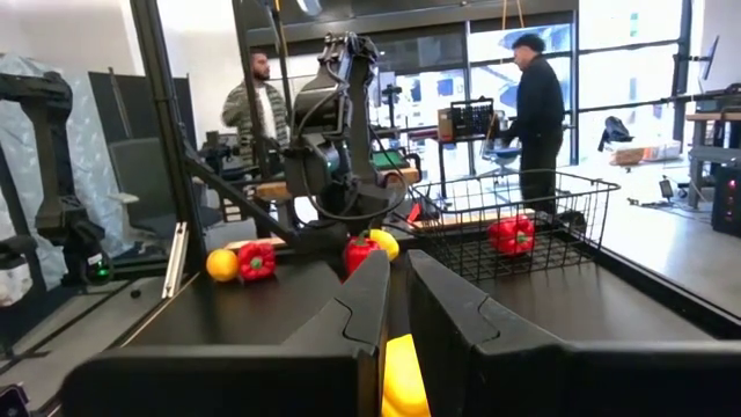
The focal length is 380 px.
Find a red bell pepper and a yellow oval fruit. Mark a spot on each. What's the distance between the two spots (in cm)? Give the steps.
Red bell pepper: pixel (256, 255), depth ≈ 68.9 cm
Yellow oval fruit: pixel (222, 262), depth ≈ 68.1 cm
Gap in the image plane ≈ 6.0 cm
Depth gap = 68.9 - 68.1 = 0.8 cm
Straight-line distance = sqrt(gap in the image plane^2 + depth gap^2) = sqrt(6.0^2 + 0.8^2) = 6.1 cm
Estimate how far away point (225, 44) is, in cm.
346.8
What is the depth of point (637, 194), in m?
3.611
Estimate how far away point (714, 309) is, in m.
0.414
